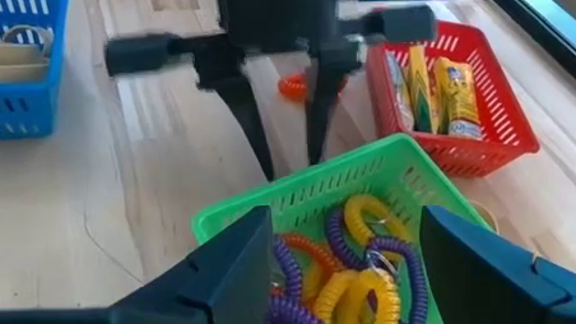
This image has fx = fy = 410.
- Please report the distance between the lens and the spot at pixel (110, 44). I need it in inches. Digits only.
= 8.6
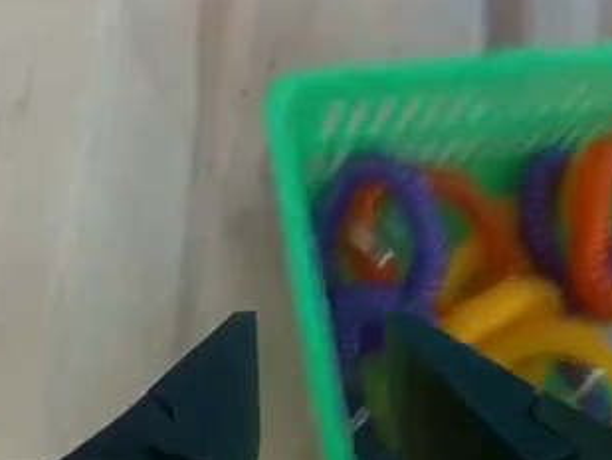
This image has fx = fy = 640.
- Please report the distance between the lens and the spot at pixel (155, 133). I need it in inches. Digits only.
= 7.7
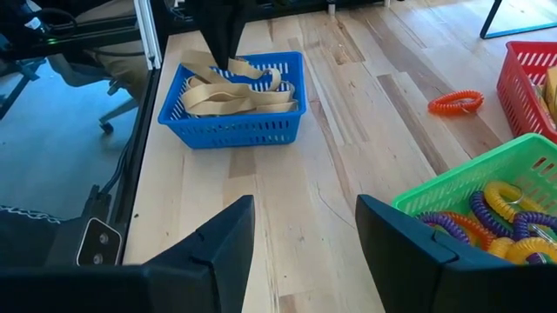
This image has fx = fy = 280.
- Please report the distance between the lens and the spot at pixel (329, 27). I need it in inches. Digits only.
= 19.5
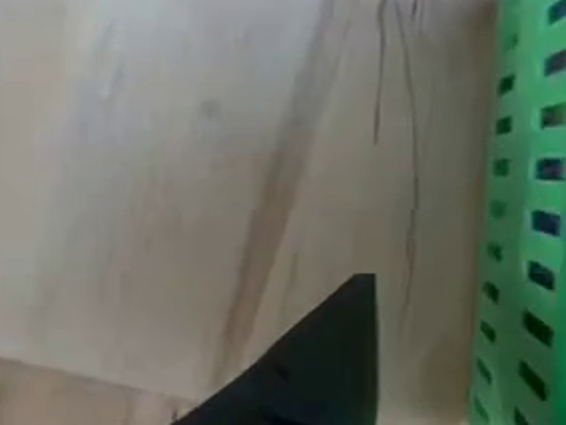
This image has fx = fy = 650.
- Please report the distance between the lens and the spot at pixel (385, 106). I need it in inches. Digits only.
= 4.8
